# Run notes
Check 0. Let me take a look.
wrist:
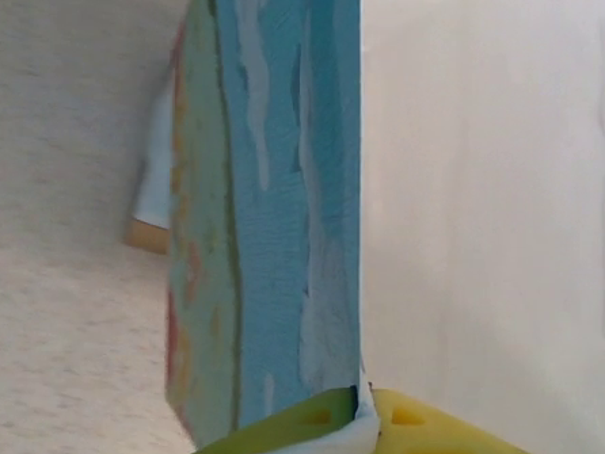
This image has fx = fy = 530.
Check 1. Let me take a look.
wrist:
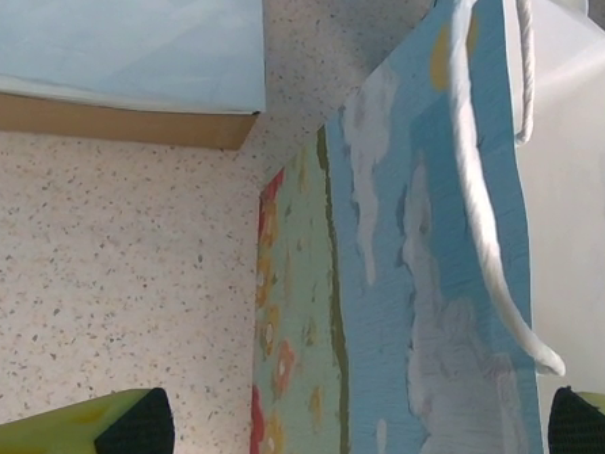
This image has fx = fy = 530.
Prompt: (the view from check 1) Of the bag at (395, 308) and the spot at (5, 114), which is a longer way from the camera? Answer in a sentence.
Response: Comparing the spot at (5, 114) and the bag at (395, 308), the more distant object is the spot at (5, 114).

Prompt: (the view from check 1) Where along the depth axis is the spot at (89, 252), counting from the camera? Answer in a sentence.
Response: The distance between the lens and the spot at (89, 252) is 36.0 cm.

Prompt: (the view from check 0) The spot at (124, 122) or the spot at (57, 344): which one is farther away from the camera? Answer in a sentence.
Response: Of the spot at (124, 122) and the spot at (57, 344), the one with the larger depth is the spot at (124, 122).

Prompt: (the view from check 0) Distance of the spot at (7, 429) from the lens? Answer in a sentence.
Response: From where the picture was taken, the spot at (7, 429) is about 39.5 cm away.

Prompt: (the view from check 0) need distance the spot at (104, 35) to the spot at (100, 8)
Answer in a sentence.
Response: The estimated distance from the spot at (100, 8) to the spot at (104, 35) is 3.3 cm.

